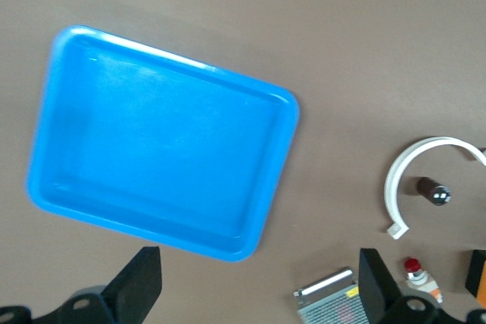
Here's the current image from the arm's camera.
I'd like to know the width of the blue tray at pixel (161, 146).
331 millimeters.
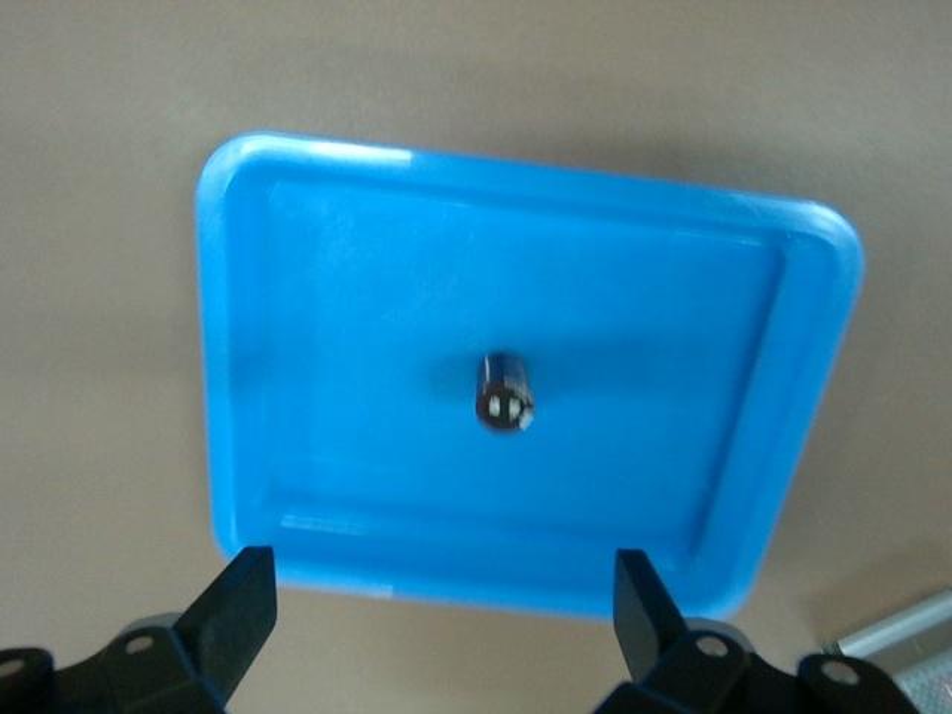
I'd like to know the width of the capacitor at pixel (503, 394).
27 millimeters.
